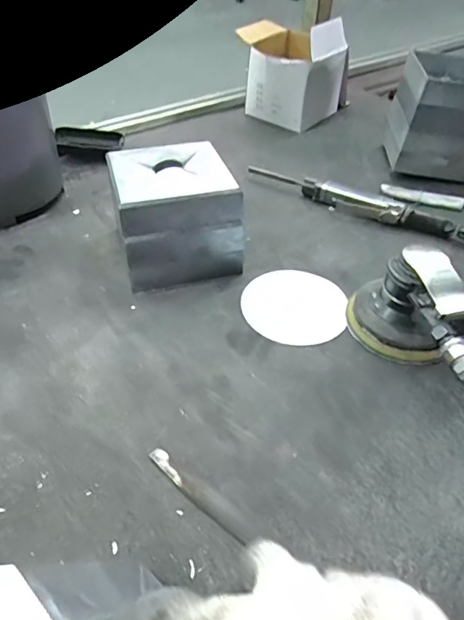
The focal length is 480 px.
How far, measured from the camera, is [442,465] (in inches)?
15.29

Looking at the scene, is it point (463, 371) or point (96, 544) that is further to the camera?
point (463, 371)

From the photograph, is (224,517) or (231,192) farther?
(231,192)

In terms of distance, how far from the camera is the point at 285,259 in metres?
0.589

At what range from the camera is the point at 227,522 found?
1.150 feet

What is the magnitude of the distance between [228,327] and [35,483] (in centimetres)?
22.8

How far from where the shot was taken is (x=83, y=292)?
20.93 inches

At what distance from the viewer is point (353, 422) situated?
415mm

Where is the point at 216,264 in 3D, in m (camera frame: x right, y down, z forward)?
(-0.018, -0.051, 0.541)

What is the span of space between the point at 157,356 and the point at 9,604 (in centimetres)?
27.5

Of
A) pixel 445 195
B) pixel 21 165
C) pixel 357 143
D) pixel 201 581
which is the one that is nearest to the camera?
pixel 201 581

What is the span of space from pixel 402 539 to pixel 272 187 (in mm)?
510

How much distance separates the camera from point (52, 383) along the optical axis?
439mm

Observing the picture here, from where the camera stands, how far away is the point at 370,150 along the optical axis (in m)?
0.816

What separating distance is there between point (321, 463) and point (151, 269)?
0.269m

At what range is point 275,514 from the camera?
35.6cm

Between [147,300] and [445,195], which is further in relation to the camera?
[445,195]

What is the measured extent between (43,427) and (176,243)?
0.225 metres

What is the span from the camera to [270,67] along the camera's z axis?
32.47 inches

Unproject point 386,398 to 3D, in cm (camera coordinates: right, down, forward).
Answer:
(14.0, 8.0, 43.3)

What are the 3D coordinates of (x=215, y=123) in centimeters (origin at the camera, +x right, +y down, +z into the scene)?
(-2.9, -33.2, 84.7)

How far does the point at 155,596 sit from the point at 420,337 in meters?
0.322

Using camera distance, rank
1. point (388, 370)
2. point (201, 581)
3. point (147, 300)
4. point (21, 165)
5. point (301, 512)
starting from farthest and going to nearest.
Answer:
1. point (21, 165)
2. point (147, 300)
3. point (388, 370)
4. point (301, 512)
5. point (201, 581)
